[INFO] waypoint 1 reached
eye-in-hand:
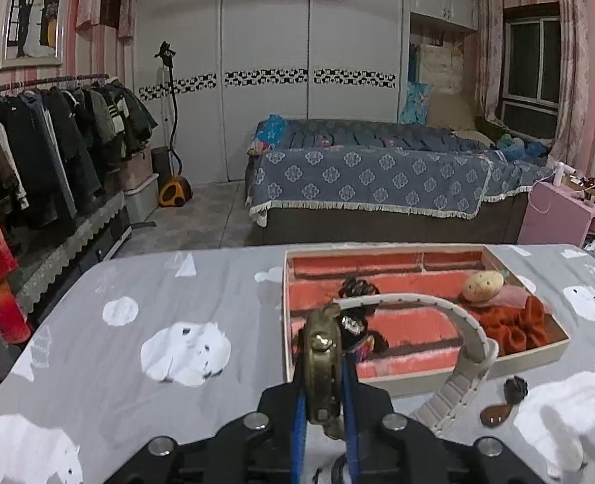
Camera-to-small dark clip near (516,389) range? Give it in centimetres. The camera is 22.9 centimetres from the small dark clip near (516,389).
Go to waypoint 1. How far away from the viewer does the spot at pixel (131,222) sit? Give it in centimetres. It's roughly 252.7 centimetres from the lens.
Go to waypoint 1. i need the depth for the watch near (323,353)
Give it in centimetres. Roughly 9.5 centimetres.
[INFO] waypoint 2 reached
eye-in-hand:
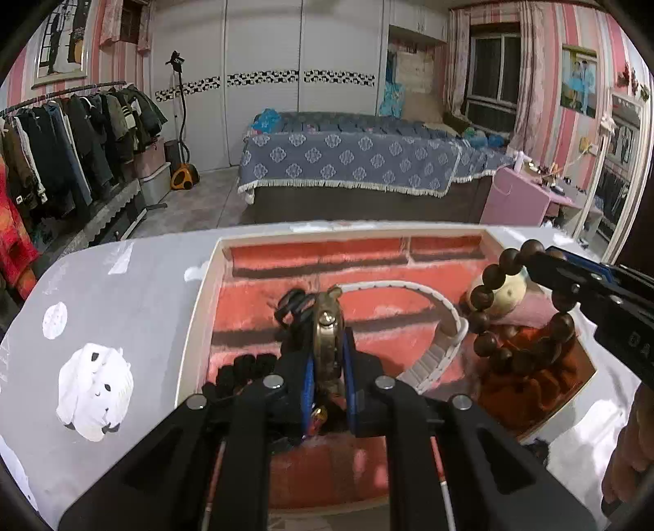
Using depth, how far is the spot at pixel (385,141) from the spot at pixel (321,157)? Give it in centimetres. Around 35.9 centimetres.
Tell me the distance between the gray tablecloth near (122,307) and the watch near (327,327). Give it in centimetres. 23.6 centimetres or so.
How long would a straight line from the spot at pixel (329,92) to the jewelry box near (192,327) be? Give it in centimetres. It's about 327.9 centimetres.
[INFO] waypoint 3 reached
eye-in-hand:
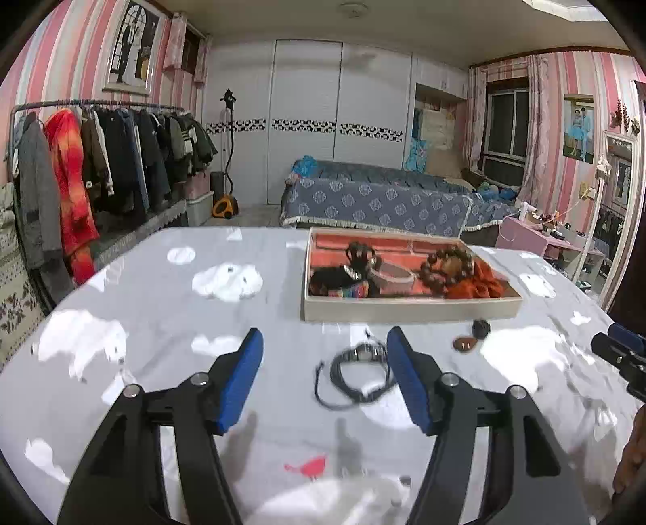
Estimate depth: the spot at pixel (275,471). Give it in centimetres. Roughly 12.8 centimetres.
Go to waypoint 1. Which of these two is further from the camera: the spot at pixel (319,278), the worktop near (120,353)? My answer is the spot at pixel (319,278).
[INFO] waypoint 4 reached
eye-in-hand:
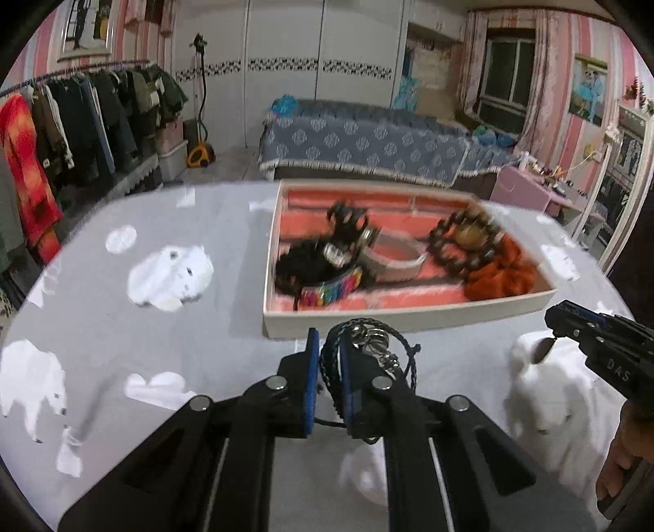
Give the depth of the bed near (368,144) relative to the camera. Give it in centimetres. The depth is 129.6 centimetres.
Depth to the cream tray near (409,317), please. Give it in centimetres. About 19.0 centimetres.
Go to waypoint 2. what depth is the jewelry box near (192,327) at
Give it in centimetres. Roughly 15.9 centimetres from the viewpoint.
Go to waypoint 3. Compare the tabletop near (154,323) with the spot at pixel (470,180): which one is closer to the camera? The tabletop near (154,323).
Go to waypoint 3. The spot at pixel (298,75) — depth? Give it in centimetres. The spot at pixel (298,75) sits about 263.0 centimetres away.
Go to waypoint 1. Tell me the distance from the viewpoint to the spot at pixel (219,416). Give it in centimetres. Maybe 24.4 centimetres.
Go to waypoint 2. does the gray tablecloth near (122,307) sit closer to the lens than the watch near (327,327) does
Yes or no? no
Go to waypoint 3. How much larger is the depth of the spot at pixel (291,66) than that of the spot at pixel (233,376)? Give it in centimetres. Just about 247.6 centimetres.
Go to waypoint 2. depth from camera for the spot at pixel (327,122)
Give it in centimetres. It's about 249.7 centimetres away.
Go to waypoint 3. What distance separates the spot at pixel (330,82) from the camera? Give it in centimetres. Maybe 270.7 centimetres.
